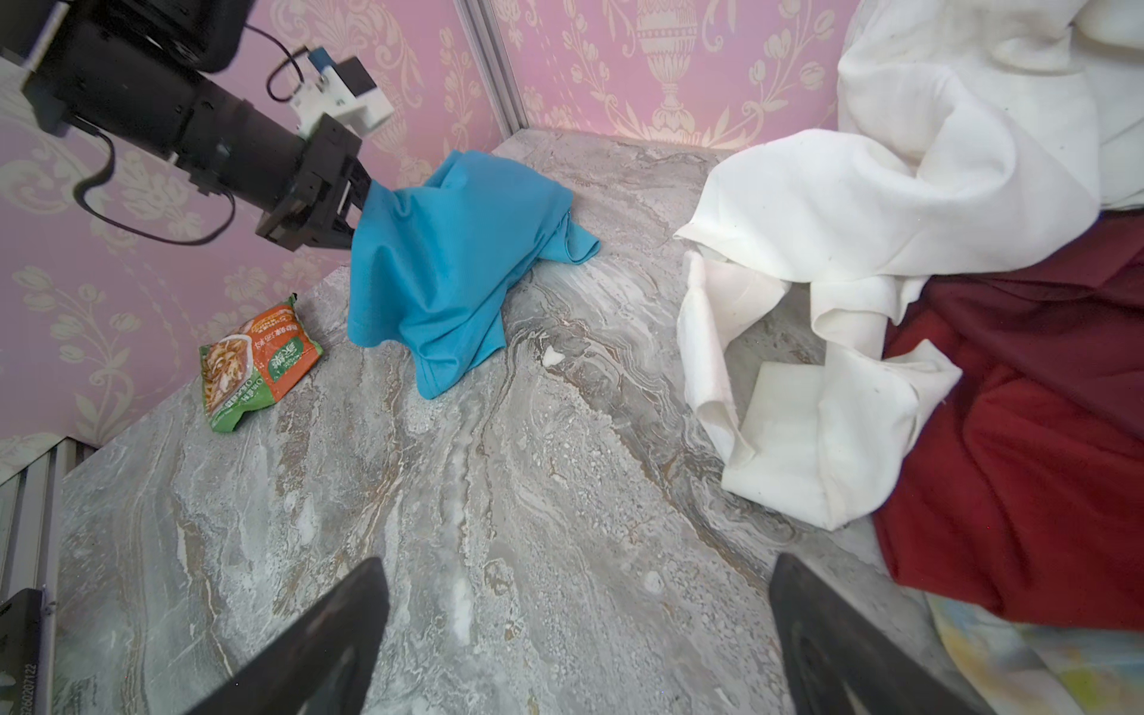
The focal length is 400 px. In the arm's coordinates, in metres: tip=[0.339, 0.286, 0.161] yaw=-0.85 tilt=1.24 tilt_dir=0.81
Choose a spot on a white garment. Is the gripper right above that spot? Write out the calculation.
White garment: at (955, 182)
Where the gripper would land: (647, 670)
Gap right in the picture ~ 0.173 m
Gap up in the picture ~ 0.144 m
Picture right, in the arm's axes = (cos(yaw), sin(yaw)) = (cos(-0.85), sin(-0.85)) = (0.660, -0.751)
Picture up, in the arm's axes = (-sin(yaw), cos(yaw)) = (0.751, 0.660)
Move = gap right * picture right + gap up * picture up = 0.173 * (0.660, -0.751) + 0.144 * (0.751, 0.660) = (0.222, -0.035) m
New position = tip + move = (0.339, 0.286) + (0.222, -0.035) = (0.561, 0.251) m
Length of the move = sqrt(0.222**2 + (-0.035)**2) = 0.225 m
Lined up (within 0.02 m)? 0.225 >= 0.02, so no
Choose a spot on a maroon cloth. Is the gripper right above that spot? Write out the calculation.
Maroon cloth: at (1010, 517)
Where the gripper would land: (647, 670)
Gap right in the picture ~ 0.162 m
Gap up in the picture ~ 0.037 m
Picture right, in the arm's axes = (cos(yaw), sin(yaw)) = (cos(-0.85), sin(-0.85)) = (0.660, -0.751)
Picture up, in the arm's axes = (-sin(yaw), cos(yaw)) = (0.751, 0.660)
Move = gap right * picture right + gap up * picture up = 0.162 * (0.660, -0.751) + 0.037 * (0.751, 0.660) = (0.135, -0.097) m
New position = tip + move = (0.339, 0.286) + (0.135, -0.097) = (0.474, 0.189) m
Length of the move = sqrt(0.135**2 + (-0.097)**2) = 0.166 m
Lined up (within 0.02 m)? 0.166 >= 0.02, so no
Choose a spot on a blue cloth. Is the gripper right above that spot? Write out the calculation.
Blue cloth: at (450, 239)
Where the gripper would land: (647, 670)
Gap right in the picture ~ -0.122 m
Gap up in the picture ~ 0.276 m
Picture right, in the arm's axes = (cos(yaw), sin(yaw)) = (cos(-0.85), sin(-0.85)) = (0.660, -0.751)
Picture up, in the arm's axes = (-sin(yaw), cos(yaw)) = (0.751, 0.660)
Move = gap right * picture right + gap up * picture up = -0.122 * (0.660, -0.751) + 0.276 * (0.751, 0.660) = (0.127, 0.274) m
New position = tip + move = (0.339, 0.286) + (0.127, 0.274) = (0.466, 0.560) m
Length of the move = sqrt(0.127**2 + 0.274**2) = 0.302 m
Lined up (within 0.02 m)? 0.302 >= 0.02, so no
